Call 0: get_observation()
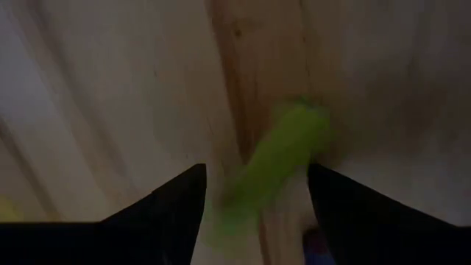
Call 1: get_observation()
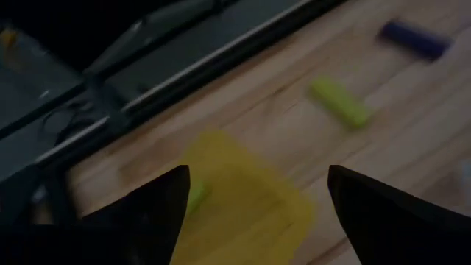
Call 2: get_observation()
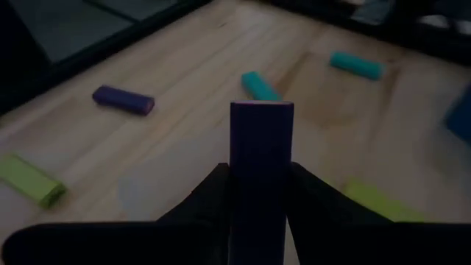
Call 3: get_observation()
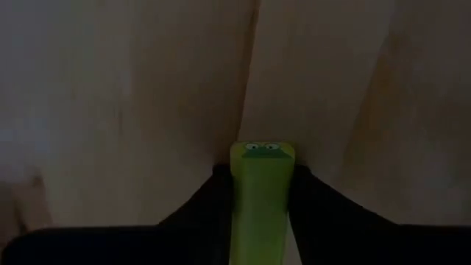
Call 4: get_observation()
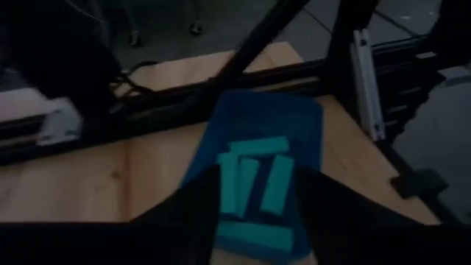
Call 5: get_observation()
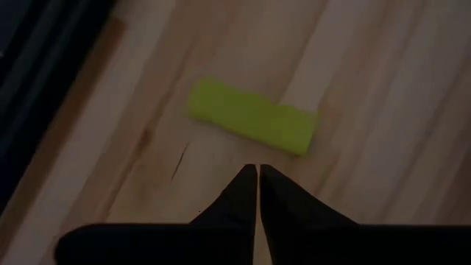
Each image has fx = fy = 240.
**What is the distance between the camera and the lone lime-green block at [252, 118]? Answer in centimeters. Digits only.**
14.3

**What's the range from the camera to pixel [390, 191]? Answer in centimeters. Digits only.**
14.5

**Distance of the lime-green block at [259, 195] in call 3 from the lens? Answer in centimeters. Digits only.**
9.1

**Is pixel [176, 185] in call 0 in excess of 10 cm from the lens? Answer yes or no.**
No

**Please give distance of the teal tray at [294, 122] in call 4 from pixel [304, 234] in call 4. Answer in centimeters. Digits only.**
13.5

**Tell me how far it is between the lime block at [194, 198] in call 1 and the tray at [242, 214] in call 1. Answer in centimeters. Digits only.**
5.4

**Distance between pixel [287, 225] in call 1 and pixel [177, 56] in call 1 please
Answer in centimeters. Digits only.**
135.4

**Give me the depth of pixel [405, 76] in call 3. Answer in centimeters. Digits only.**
8.8

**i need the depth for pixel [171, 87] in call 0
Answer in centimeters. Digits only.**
10.7

